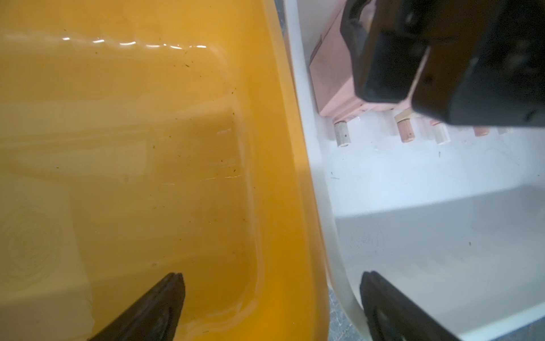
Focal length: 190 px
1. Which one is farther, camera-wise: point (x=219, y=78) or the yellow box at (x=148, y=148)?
Point (x=219, y=78).
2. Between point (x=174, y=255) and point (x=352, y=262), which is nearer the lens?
Point (x=174, y=255).
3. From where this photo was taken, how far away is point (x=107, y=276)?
125 mm.
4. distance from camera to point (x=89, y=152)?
136 mm.
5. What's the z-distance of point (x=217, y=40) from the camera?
160 mm.
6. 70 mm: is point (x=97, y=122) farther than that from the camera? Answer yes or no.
Yes.
